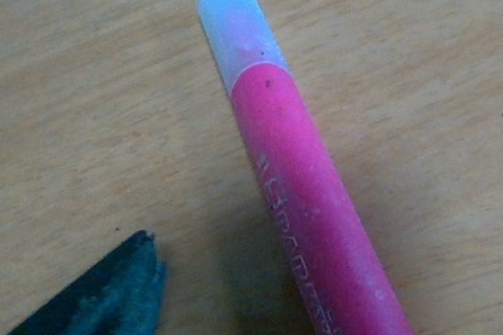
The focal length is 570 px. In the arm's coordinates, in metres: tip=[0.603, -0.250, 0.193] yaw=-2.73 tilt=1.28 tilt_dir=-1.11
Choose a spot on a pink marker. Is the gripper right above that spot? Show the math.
Pink marker: pixel (314, 235)
Spot straight below the gripper: (375, 262)
Gap right in the image ≈ -0.010 m
Gap up in the image ≈ 0.003 m
Image right, in the arm's axes = (cos(yaw), sin(yaw)) = (cos(-2.73), sin(-2.73)) = (-0.916, -0.400)
Image up, in the arm's axes = (-sin(yaw), cos(yaw)) = (0.400, -0.916)
Move = gap right * image right + gap up * image up = -0.010 * (-0.916, -0.400) + 0.003 * (0.400, -0.916) = (0.010, 0.001) m
Goal = tip + move = (0.603, -0.250) + (0.010, 0.001) = (0.613, -0.249) m
Length of the move = sqrt(0.010^2 + 0.001^2) = 0.010 m
Lined up (within 0.02 m)? 0.010 < 0.02, so yes
